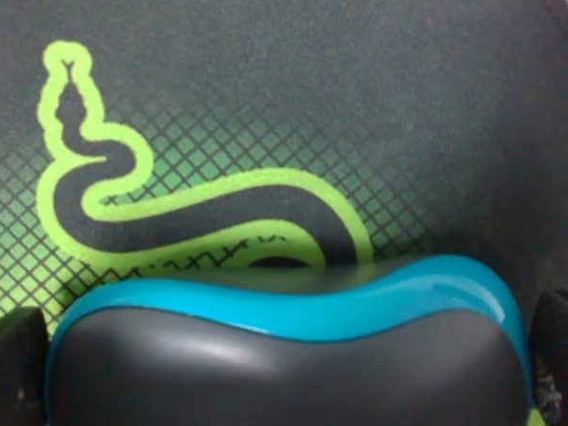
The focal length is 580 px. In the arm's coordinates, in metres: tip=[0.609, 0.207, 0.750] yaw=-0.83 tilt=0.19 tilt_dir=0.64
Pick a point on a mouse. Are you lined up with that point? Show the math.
Mouse: pixel (292, 351)
Going straight down, the gripper lands at: (284, 341)
Error right in the picture ≈ 0.001 m
Error up in the picture ≈ 0.010 m
Picture right, in the arm's axes = (cos(yaw), sin(yaw)) = (cos(-0.83), sin(-0.83)) = (0.675, -0.738)
Picture up, in the arm's axes = (-sin(yaw), cos(yaw)) = (0.738, 0.675)
Move = error right * picture right + error up * picture up = 0.001 * (0.675, -0.738) + 0.010 * (0.738, 0.675) = (0.008, 0.006) m
Target = tip + move = (0.609, 0.207) + (0.008, 0.006) = (0.617, 0.213) m
Length of the move = sqrt(0.008^2 + 0.006^2) = 0.010 m
Lined up (within 0.02 m)? 0.010 < 0.02, so yes
